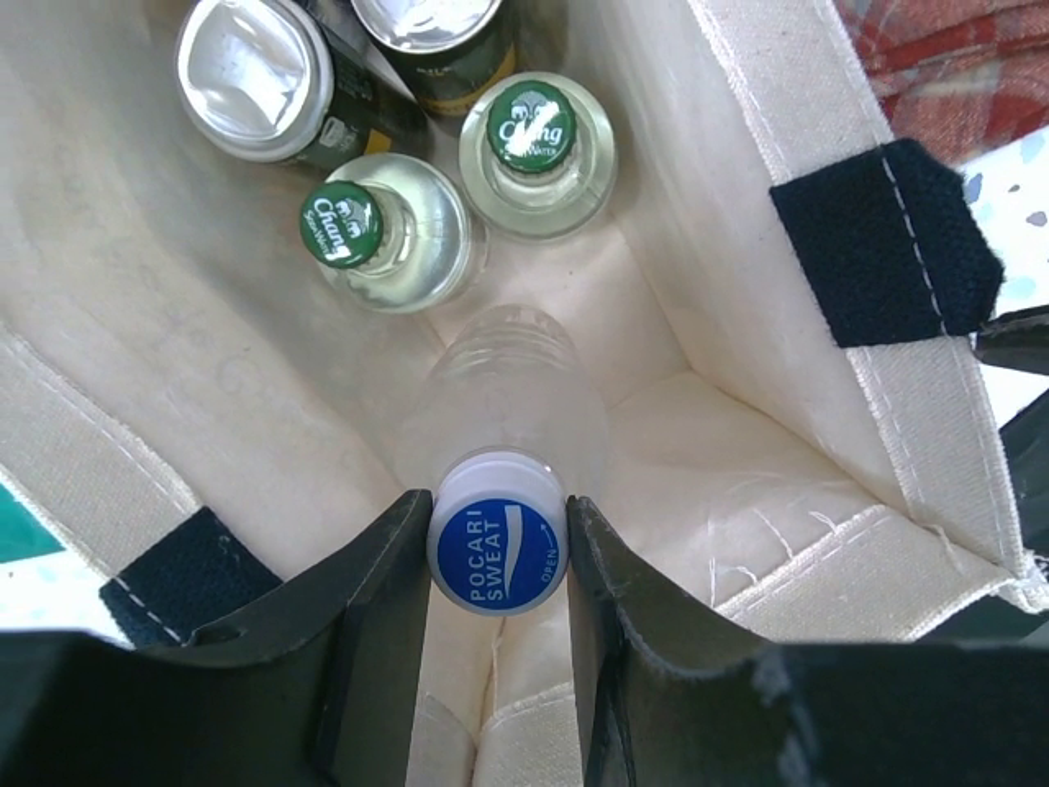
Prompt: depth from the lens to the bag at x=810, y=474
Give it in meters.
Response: 0.172

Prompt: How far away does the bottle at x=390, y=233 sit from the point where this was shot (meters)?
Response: 0.210

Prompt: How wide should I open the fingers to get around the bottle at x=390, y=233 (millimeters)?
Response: 61

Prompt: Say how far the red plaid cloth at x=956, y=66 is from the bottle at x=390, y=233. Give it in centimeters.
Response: 30.5

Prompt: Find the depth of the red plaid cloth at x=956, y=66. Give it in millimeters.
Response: 319

